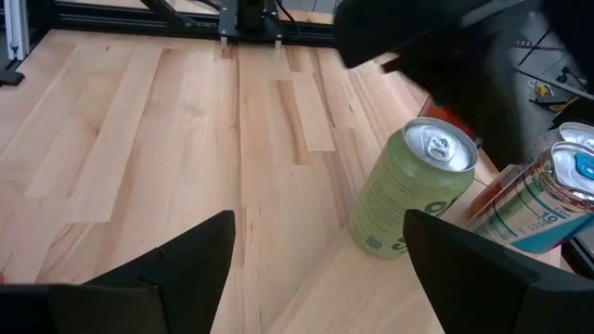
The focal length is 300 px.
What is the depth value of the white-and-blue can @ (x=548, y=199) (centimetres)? Roughly 19.8 cm
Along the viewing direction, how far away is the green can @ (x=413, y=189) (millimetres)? Roughly 204 mm
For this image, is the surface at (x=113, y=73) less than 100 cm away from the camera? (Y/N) Y
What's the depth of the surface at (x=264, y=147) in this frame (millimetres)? Roughly 422 mm
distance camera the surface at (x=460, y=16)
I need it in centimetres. Roughly 10.6 cm
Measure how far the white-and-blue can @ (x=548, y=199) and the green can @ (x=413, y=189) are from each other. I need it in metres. Roughly 0.088 m
